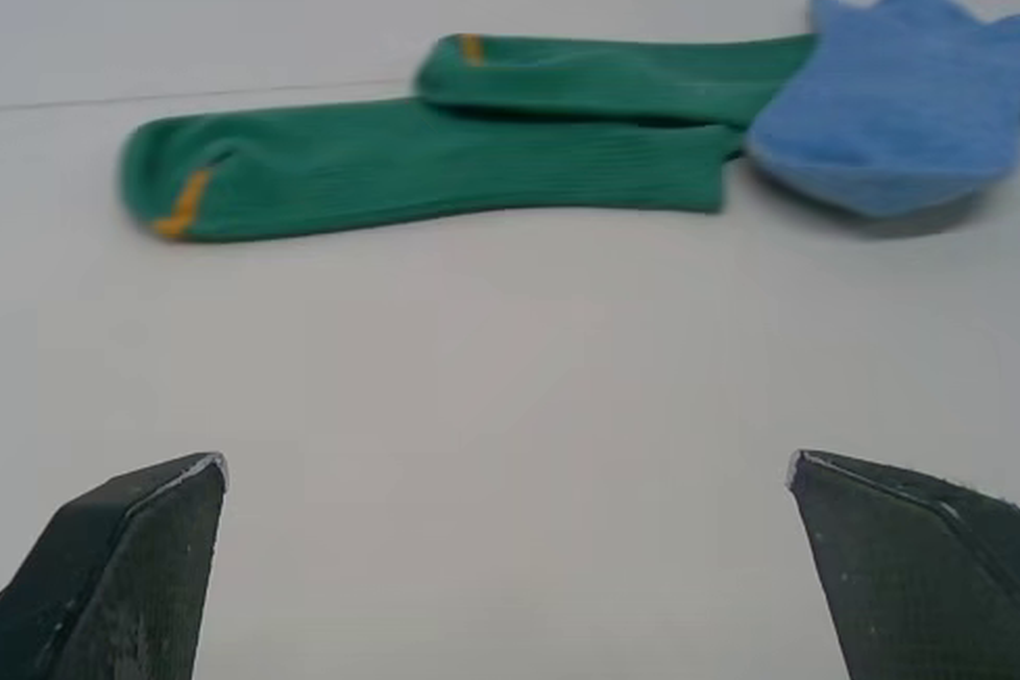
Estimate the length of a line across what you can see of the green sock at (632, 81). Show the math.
True span ~ 15.0 cm
Edge pixels: (418, 80), (785, 82)
Span in pixels = sqrt((785 - 418)**2 + (82 - 80)**2) = 367 px
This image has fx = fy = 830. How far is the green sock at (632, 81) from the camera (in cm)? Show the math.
Distance from the camera = focal length * true span / span in pixels = 830 * 15.0 / 367 = 33.9 cm
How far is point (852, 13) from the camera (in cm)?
37.1
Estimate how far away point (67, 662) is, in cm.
6.0
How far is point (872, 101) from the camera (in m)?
0.305
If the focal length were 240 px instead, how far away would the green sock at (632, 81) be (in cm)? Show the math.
Distance from the camera = focal length * true span / span in pixels = 240 * 15.0 / 367 = 9.8 cm
